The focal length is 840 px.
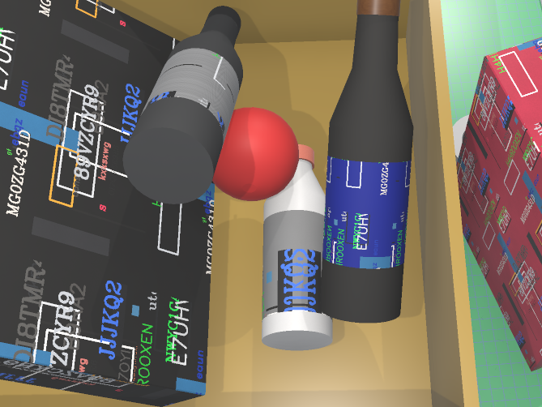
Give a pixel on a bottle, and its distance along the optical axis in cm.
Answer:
(188, 114), 55.0 cm

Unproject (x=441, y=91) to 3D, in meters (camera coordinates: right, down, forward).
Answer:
(0.116, -0.076, 0.566)

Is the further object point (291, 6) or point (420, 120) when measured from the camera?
point (291, 6)

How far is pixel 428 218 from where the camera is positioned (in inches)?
25.02

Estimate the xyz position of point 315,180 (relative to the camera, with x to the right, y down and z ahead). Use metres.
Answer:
(0.037, -0.019, 0.688)

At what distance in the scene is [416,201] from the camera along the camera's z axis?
71.5 cm

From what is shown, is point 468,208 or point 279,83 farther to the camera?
point 279,83

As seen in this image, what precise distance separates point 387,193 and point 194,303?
174 millimetres

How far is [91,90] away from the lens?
2.096 feet

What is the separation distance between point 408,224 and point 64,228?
0.287 m

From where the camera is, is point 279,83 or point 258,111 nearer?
point 258,111

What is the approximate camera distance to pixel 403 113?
576mm

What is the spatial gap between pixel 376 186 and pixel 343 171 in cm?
2.5

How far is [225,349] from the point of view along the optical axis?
67.2 centimetres

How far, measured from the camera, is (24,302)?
54.7 centimetres

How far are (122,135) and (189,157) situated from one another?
12.0 cm

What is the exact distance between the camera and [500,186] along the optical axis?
0.575 metres

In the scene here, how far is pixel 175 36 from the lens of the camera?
792 mm
